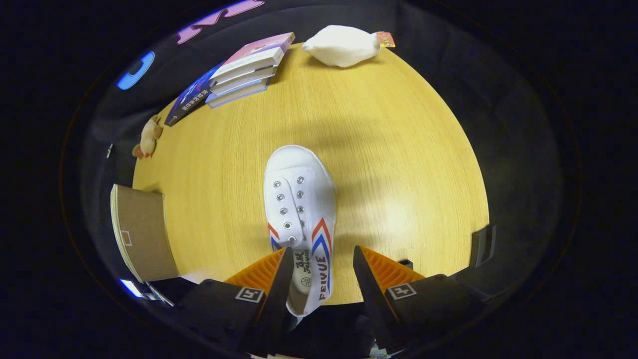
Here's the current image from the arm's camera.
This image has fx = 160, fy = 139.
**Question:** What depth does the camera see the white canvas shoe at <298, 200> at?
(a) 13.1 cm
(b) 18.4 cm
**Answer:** b

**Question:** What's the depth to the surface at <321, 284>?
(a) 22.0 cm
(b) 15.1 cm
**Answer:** b

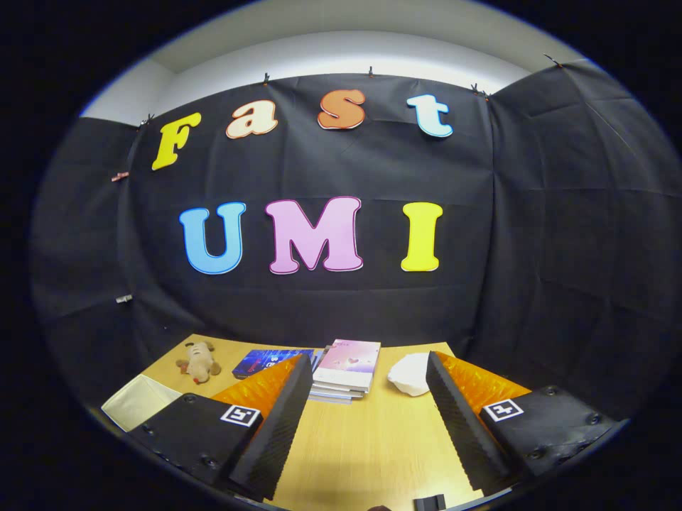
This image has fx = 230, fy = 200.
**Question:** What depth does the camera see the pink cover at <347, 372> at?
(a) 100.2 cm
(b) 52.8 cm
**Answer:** b

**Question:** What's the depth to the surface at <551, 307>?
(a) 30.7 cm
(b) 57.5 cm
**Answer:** b

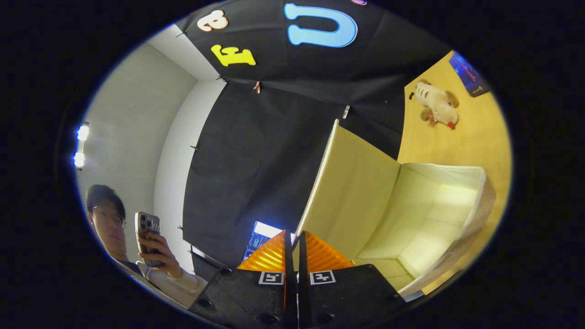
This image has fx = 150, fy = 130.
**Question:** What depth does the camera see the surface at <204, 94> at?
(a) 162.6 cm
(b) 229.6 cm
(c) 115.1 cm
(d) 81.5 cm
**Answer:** a

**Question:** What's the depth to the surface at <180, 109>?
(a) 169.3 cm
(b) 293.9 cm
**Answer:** a

